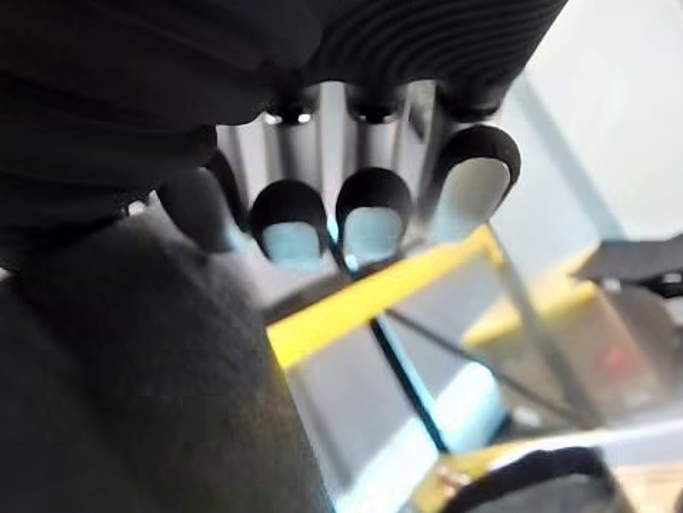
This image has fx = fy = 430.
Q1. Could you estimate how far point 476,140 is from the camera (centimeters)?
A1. 9.7 cm

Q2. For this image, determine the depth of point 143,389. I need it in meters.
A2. 0.084 m

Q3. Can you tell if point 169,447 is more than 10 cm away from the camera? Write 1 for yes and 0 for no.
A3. 0

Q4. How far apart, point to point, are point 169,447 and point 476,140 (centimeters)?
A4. 8.9 cm

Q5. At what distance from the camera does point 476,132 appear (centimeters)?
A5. 9.6 cm

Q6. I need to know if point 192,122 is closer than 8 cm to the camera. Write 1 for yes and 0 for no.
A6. 1

